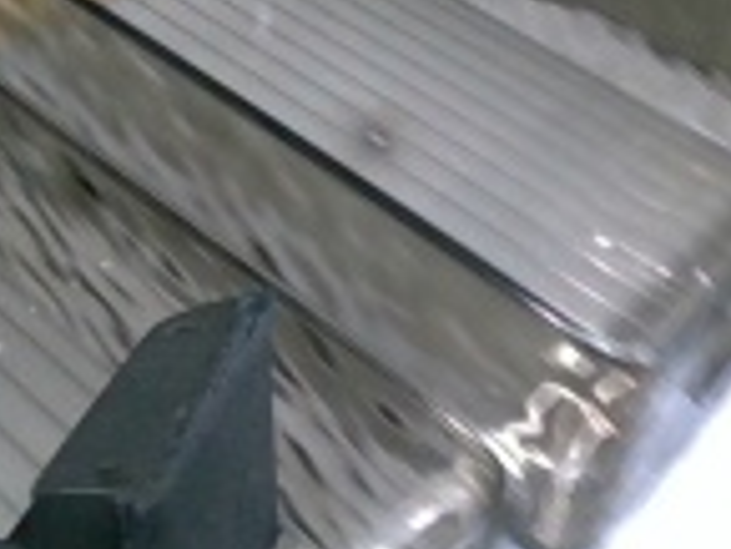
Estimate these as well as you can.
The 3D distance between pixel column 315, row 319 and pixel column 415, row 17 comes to 20.9 centimetres.
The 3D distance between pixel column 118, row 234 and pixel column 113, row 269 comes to 1.5 centimetres.
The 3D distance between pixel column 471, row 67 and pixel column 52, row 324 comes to 15.6 centimetres.
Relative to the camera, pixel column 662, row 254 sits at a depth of 30.0 centimetres.
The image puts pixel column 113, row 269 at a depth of 23.4 centimetres.
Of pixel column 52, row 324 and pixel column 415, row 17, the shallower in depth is pixel column 52, row 324.
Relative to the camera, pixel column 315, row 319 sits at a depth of 18.6 centimetres.
